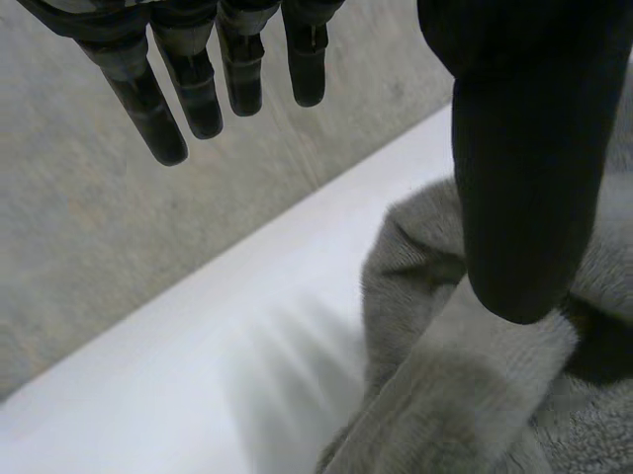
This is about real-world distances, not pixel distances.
### Can you measure point (316, 124) to point (45, 86)?
Roughly 369 mm.

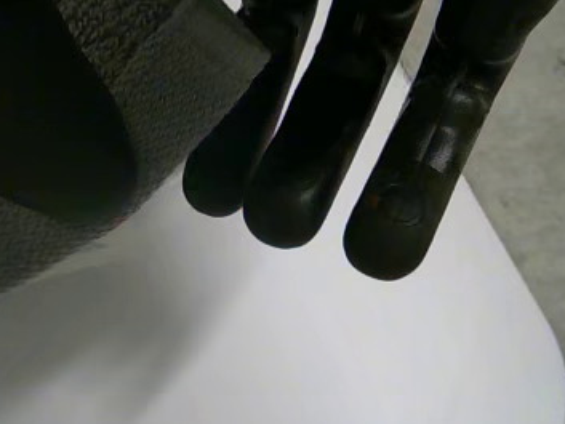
### Can you measure point (503, 354) to point (559, 82)?
Roughly 223 mm.

